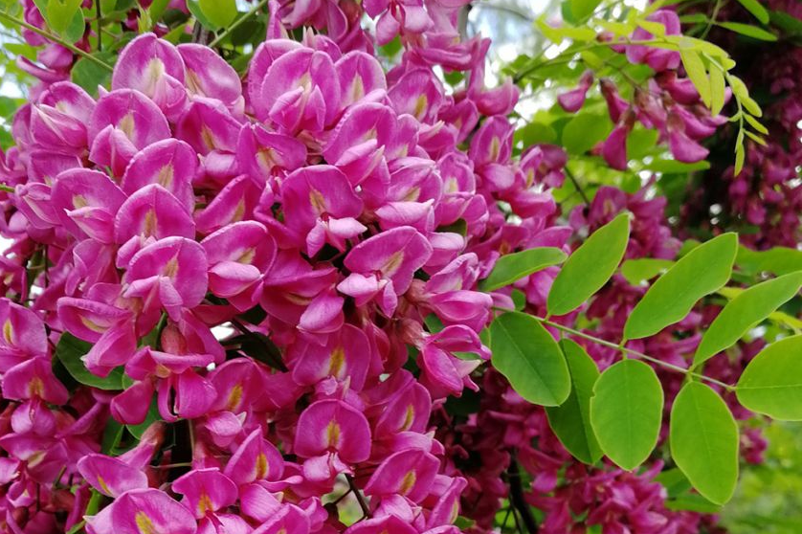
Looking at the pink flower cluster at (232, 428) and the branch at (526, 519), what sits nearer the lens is the pink flower cluster.
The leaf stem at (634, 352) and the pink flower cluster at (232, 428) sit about 14 centimeters from each other.
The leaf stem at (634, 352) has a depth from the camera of 45 centimeters.
